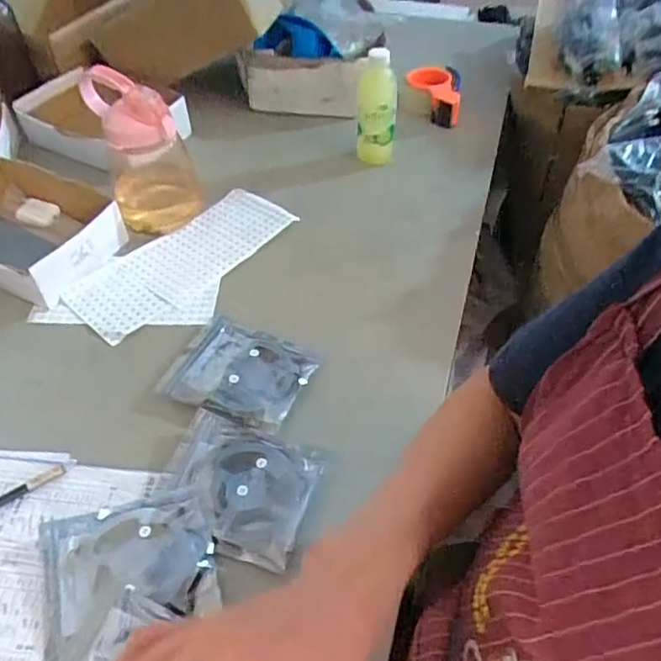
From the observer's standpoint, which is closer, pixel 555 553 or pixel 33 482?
pixel 555 553

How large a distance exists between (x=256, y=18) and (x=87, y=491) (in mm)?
1028

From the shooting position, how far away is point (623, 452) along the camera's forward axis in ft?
0.82

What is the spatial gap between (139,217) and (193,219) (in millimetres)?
78

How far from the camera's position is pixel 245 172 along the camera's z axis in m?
0.95

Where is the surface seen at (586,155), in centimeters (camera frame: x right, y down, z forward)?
(35.8, -24.5, 81.8)

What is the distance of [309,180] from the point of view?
0.93 metres

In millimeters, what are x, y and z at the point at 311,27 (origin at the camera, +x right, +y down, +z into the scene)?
(-35, -564, 1089)

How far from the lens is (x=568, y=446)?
0.27 metres

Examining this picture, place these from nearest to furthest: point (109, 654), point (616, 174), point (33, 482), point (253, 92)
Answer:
point (109, 654), point (33, 482), point (616, 174), point (253, 92)

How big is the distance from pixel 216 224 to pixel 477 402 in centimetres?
55.8

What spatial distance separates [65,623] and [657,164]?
0.80 meters

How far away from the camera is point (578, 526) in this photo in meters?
0.25

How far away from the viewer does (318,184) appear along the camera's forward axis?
3.094ft

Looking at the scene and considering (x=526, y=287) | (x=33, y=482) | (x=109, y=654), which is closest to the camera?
(x=109, y=654)

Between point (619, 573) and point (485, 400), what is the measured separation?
0.20 meters

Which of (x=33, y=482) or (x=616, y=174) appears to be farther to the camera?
(x=616, y=174)

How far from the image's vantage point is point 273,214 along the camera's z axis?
0.86 meters

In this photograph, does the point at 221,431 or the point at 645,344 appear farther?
the point at 221,431

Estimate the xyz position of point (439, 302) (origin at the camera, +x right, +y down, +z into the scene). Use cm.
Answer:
(19.6, -5.1, 105.4)

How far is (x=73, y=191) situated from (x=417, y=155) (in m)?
0.56

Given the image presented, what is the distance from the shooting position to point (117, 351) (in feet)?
2.30

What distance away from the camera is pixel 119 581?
0.51m
